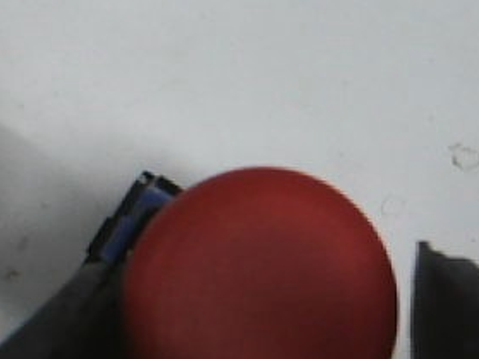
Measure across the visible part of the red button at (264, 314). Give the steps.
Actual span ≈ 3.7 cm
Edges: (124, 314), (395, 314)
Apparent span = 395 − 124 = 271 px
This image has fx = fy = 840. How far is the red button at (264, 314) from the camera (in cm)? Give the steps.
Depth = focal length × actual span / apparent span = 840 × 3.7 / 271 = 11.5 cm
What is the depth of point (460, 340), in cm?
10.3
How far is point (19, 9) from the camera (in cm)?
18.1
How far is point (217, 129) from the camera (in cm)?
19.0
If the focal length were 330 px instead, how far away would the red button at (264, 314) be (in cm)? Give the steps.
Depth = focal length × actual span / apparent span = 330 × 3.7 / 271 = 4.5 cm
